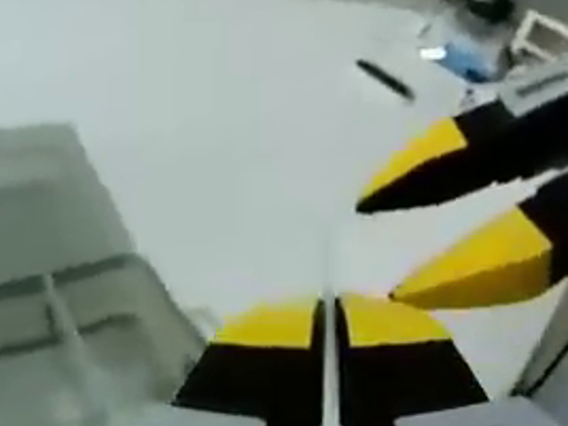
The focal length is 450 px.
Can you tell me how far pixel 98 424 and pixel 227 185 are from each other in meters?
0.225

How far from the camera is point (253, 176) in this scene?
38.7 cm

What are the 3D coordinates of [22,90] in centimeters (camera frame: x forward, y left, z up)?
(36.1, 24.8, 9.9)

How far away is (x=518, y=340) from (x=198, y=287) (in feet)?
0.811

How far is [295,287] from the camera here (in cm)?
30.7

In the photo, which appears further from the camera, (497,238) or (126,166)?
(126,166)

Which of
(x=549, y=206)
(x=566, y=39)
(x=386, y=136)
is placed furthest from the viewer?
(x=566, y=39)

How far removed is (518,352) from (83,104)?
0.425m

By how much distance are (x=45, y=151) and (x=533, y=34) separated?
3.985ft

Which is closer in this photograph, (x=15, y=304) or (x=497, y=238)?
(x=497, y=238)

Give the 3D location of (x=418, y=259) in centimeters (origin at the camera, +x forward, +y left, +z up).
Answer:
(36.7, -11.1, -4.2)

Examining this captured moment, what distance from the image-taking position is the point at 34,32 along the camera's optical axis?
0.445 metres

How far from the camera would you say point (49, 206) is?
236mm

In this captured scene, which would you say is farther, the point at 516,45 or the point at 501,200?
the point at 516,45

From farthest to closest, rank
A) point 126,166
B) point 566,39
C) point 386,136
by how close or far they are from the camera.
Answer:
point 566,39 > point 386,136 > point 126,166

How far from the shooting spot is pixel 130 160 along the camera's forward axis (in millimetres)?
349

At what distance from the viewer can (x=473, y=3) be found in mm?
1660

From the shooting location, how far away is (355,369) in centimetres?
8.2

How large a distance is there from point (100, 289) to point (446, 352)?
18.4 cm

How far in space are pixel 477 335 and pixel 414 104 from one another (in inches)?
16.70

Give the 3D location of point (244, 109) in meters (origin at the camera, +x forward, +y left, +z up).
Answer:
(0.473, 0.043, 0.110)

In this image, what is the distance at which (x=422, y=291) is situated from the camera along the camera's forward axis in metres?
0.129

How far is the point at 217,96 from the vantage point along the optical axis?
1.551ft
